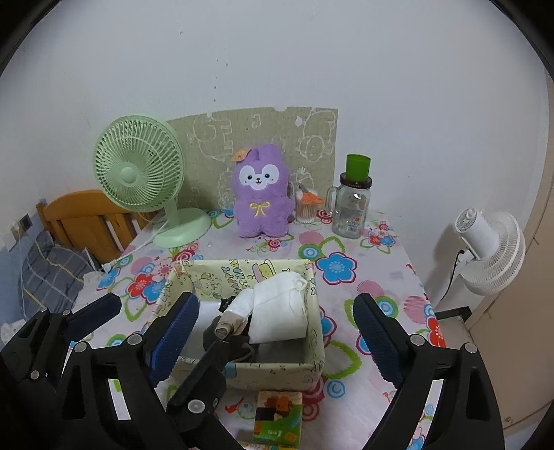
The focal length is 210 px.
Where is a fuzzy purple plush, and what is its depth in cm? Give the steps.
Location: (262, 208)
Edge pixels: (235, 195), (287, 188)
Size in pixels = √((287 - 235)² + (195 - 188)²) = 52 px
Real size ≈ 12.2 cm
Depth = focal length · real size / size in pixels = 210 · 12.2 / 52 = 49.3 cm
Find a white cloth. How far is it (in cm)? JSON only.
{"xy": [279, 317], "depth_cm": 23.4}
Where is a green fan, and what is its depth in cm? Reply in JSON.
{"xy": [139, 161], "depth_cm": 31.8}
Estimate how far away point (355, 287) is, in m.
0.365
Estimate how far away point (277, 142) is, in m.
0.504
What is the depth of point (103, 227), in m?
0.675
